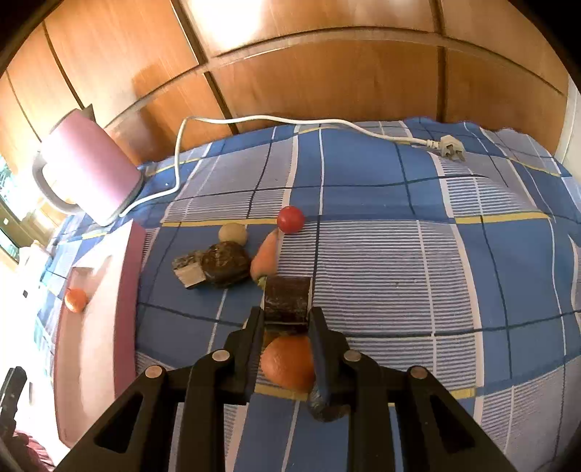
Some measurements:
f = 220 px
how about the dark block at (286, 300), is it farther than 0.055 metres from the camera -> Yes
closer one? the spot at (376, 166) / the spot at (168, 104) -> The spot at (376, 166)
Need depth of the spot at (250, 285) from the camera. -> 0.190 metres
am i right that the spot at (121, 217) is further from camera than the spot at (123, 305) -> Yes
